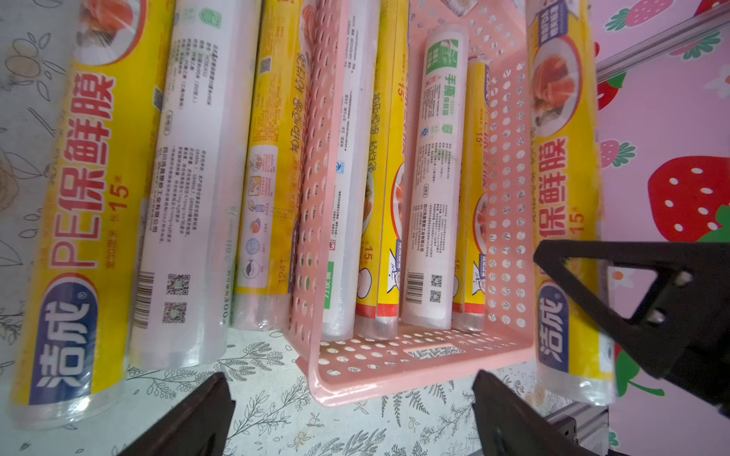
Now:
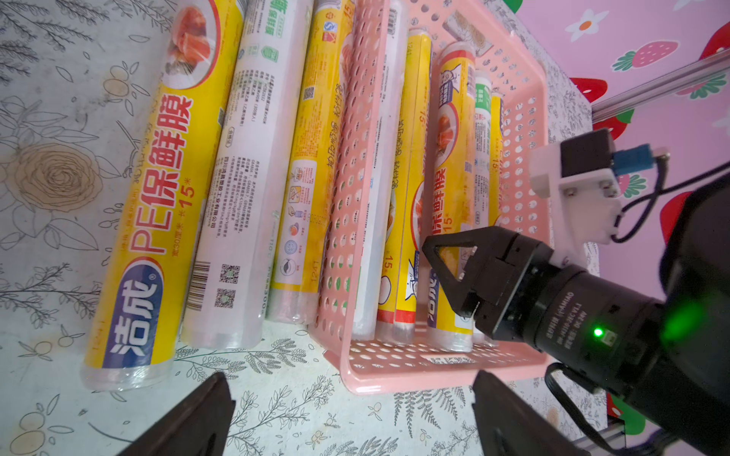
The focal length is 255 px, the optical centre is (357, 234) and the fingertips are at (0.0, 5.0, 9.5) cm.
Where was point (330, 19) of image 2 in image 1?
out of view
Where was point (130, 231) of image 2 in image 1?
[48, 244]
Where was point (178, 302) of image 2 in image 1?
[123, 319]
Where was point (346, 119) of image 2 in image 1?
[312, 95]
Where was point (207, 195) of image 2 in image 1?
[147, 193]
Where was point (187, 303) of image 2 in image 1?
[133, 319]
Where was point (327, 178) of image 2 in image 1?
[292, 165]
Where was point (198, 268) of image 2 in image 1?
[142, 279]
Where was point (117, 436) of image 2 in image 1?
out of view
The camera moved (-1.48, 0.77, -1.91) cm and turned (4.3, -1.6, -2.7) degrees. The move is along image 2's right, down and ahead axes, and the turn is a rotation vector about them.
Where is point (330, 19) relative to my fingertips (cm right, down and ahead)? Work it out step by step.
Match in image 1: out of view, so can't triangulate
Depth by eye: about 21.6 cm
Right of the camera: about -2.2 cm
Down from the camera: about -17.1 cm
Offset = (right, down, depth) - fingertips = (-2.2, -17.1, 21.6) - (0.0, 5.0, 9.5) = (-2.2, -22.1, 12.1) cm
Between the fingers? no
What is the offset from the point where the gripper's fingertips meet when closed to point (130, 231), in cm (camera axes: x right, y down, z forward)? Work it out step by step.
Match in image 1: (48, 244)
Lens distortion: small
Without the rotation = (48, 244) rotated by (-4.3, 1.6, 2.7) degrees = (63, 249)
Shift in x = 63 - 130 = -67 px
Pixels from centre = 63 - 357 = -294 px
Depth = (focal length * move right - pixels from centre * move ahead) / shift = (255 * (-1.48) - (-294) * (-1.91)) / (-67) = (-377.4 - 561.54) / (-67) = -938.94 / (-67) = 14.0 cm
Right of the camera = (x - centre x) * depth / focal length = (130 - 357) * 14.0 / 255 = -12.5 cm
Down from the camera = (y - centre y) * depth / focal length = (231 - 234) * 14.0 / 255 = -0.2 cm
Offset = (right, down, depth) - fingertips = (-12.5, -0.2, 14.0) - (0.0, 5.0, 9.5) = (-12.5, -5.2, 4.5) cm
Between the fingers? no
